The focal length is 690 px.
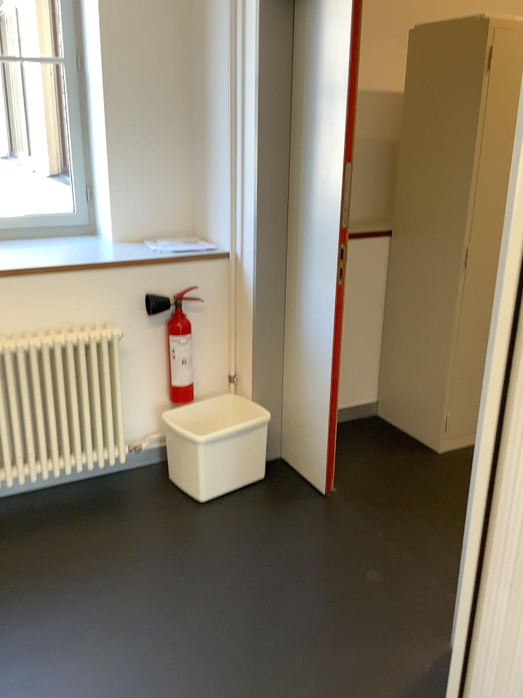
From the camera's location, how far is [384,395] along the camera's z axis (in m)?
3.63

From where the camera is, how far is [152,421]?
9.91 ft

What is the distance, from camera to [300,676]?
197 cm

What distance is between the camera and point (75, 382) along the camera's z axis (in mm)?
2777

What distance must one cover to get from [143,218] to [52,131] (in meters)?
0.60

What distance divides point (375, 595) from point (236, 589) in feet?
1.54

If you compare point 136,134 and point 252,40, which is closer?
point 252,40

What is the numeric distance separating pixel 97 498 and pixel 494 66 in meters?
2.40

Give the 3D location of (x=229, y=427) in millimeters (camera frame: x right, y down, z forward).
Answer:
(-133, 331, 2877)

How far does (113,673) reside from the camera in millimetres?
1970

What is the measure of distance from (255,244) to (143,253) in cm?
50

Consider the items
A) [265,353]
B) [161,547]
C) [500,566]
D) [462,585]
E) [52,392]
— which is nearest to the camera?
[500,566]

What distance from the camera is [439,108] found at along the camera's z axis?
3.02m

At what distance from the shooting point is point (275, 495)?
294cm

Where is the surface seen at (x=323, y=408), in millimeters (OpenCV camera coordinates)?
(262, 253, 2913)

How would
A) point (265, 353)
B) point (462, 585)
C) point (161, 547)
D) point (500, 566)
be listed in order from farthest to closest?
point (265, 353), point (161, 547), point (462, 585), point (500, 566)

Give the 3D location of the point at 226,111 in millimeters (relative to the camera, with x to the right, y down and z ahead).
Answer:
(-149, -1012, 2955)

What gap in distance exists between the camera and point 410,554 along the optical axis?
2.54 m

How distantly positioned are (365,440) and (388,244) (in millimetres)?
1001

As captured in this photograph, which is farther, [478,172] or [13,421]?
[478,172]

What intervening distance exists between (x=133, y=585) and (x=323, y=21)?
2.11 m

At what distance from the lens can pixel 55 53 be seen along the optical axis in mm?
3219

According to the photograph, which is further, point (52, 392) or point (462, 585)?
point (52, 392)
